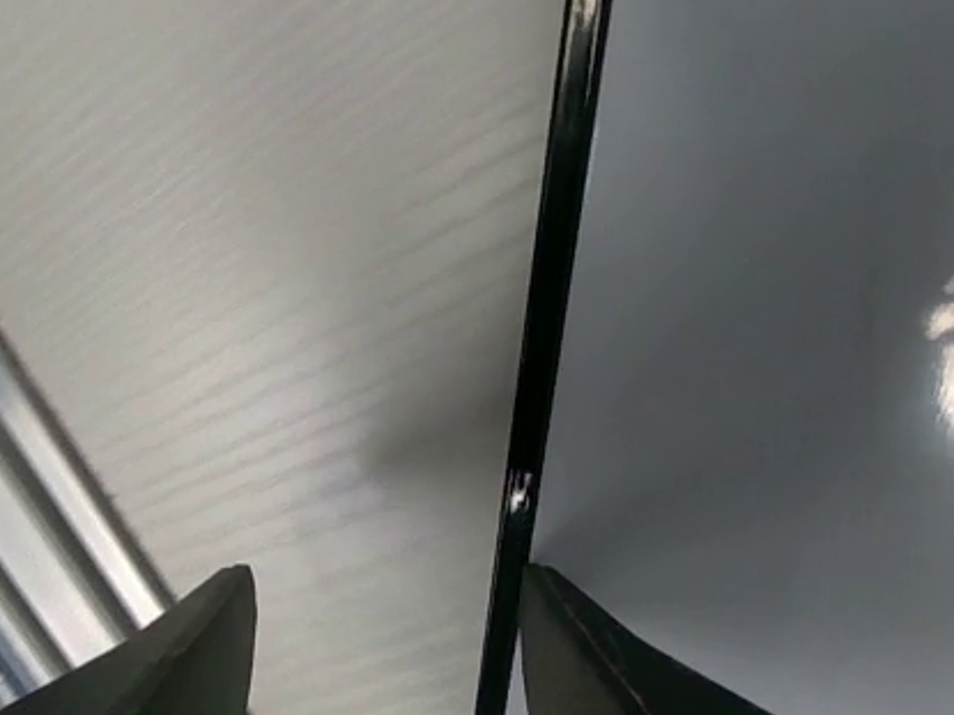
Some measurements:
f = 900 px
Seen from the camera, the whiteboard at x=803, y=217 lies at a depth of 12cm.
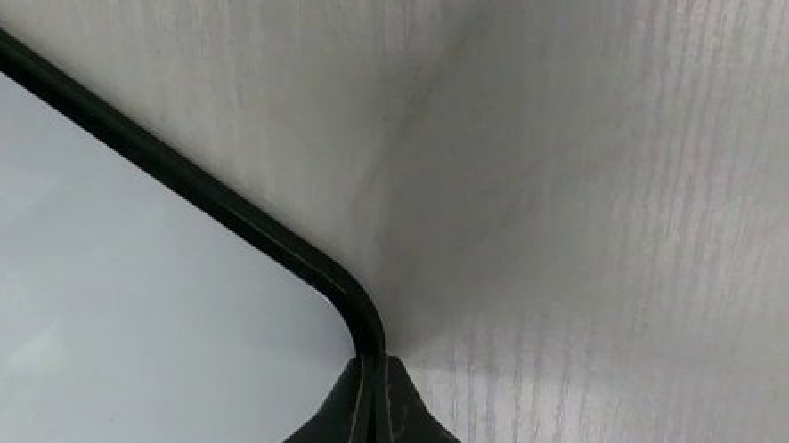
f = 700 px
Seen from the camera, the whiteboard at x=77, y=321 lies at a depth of 17cm.
